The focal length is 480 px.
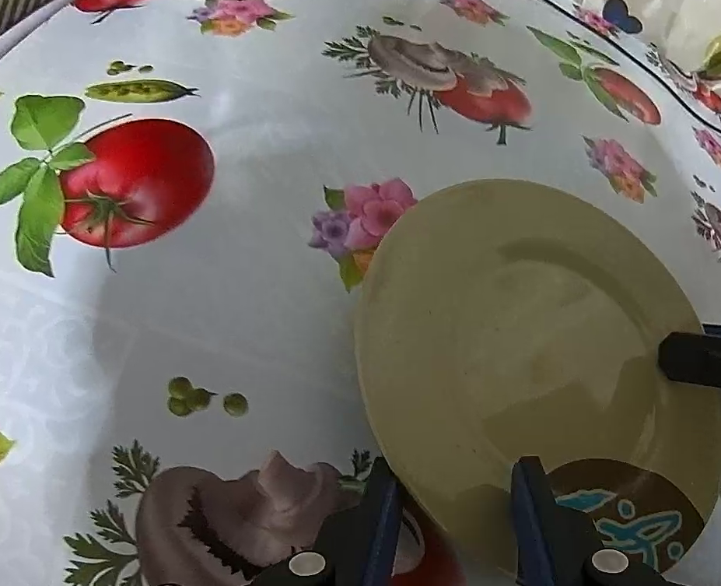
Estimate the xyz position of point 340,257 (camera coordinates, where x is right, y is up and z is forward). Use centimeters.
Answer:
(-0.7, 1.3, 17.2)

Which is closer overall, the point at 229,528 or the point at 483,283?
the point at 229,528

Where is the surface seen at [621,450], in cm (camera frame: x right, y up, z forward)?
(8.8, -5.3, 13.9)

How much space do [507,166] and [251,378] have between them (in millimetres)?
156

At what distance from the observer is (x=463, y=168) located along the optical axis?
0.694 feet

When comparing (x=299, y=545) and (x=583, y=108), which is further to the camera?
(x=583, y=108)

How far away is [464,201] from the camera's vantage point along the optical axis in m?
0.155

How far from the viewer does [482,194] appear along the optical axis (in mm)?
158

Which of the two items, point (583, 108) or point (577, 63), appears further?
point (577, 63)

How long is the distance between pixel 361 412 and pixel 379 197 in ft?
0.288

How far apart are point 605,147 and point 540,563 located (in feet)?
0.859

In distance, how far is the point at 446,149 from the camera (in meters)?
0.215

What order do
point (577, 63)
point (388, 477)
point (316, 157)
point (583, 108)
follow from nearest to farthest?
point (388, 477) → point (316, 157) → point (583, 108) → point (577, 63)

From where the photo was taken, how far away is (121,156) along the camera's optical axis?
0.174 m

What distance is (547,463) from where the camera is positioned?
0.435 ft

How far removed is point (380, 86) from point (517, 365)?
15.9 centimetres

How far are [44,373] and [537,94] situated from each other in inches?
11.43

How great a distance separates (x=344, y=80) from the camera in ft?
0.736

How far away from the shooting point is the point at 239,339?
149mm

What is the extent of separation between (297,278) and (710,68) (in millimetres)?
499

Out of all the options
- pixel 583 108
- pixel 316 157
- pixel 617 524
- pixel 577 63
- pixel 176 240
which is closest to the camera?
pixel 617 524

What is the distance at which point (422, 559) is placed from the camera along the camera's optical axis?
126 mm

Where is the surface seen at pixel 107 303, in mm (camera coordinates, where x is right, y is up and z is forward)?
(-85, -1, 145)
